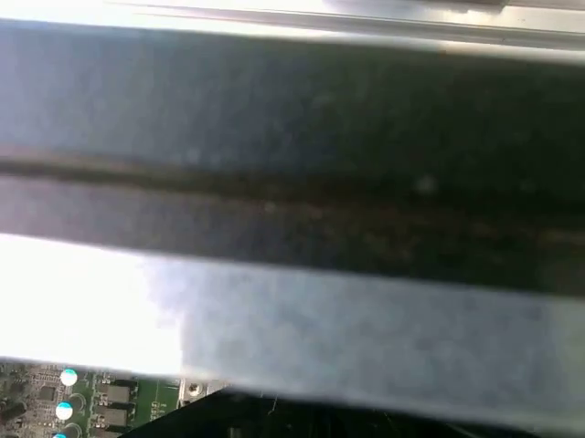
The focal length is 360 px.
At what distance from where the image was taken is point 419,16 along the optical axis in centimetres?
19.8

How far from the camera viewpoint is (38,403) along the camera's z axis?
0.561 feet

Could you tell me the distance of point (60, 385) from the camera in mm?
171

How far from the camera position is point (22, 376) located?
0.172 meters

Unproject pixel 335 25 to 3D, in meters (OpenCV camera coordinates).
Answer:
(0.025, -0.111, 0.200)

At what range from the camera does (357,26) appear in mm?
200

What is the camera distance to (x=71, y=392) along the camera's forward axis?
17.0cm

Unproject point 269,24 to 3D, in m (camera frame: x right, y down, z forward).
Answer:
(-0.012, -0.112, 0.201)

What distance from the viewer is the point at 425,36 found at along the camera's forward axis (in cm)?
19.8

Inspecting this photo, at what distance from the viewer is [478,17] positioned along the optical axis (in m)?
0.196

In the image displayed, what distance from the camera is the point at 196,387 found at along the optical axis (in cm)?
16.5
